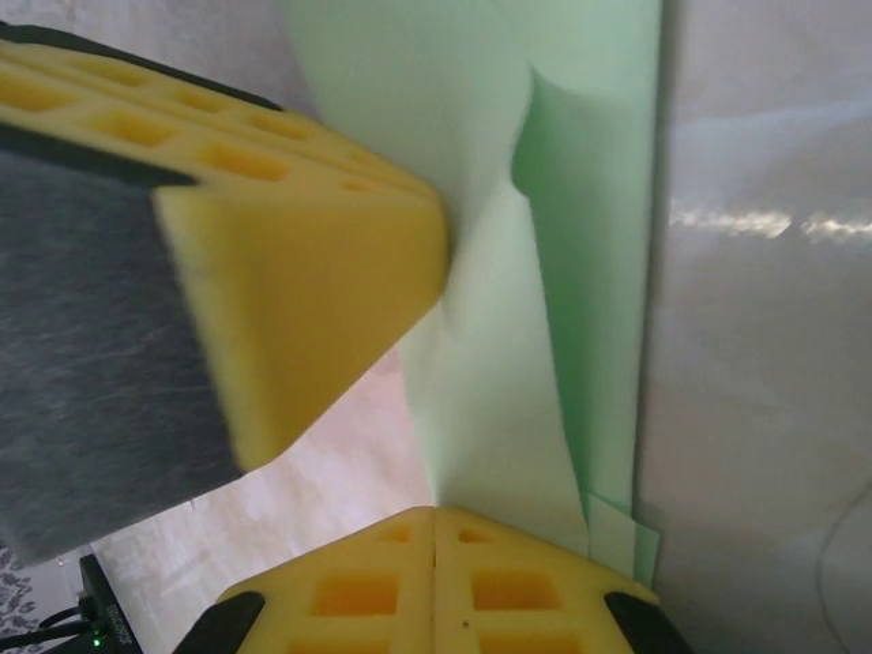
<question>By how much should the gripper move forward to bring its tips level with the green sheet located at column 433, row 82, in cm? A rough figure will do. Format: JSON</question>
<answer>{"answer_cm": 2}</answer>
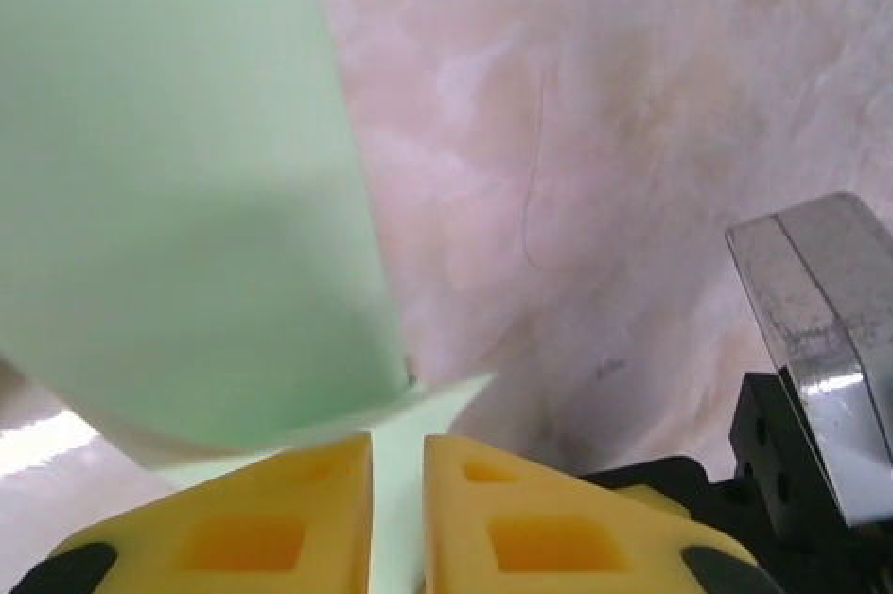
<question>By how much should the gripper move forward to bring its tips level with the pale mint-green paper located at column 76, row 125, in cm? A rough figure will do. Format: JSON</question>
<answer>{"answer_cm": 2}</answer>
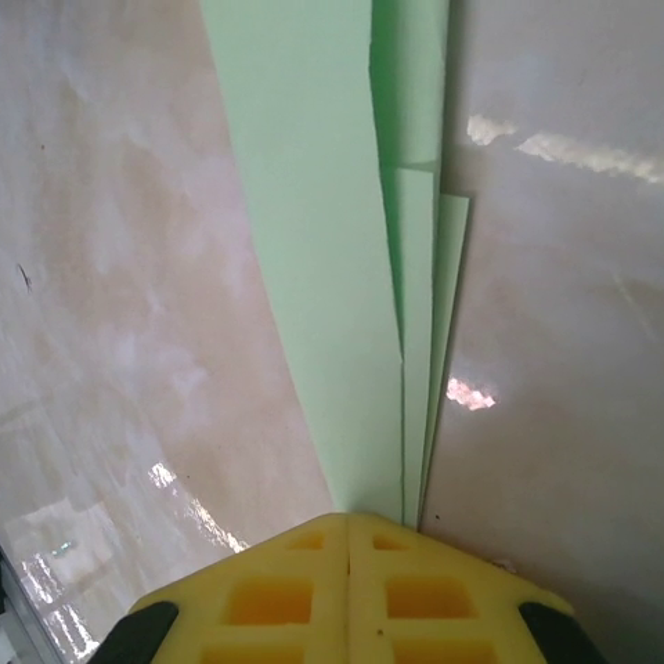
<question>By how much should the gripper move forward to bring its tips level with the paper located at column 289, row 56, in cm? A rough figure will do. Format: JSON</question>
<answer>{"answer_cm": 2}</answer>
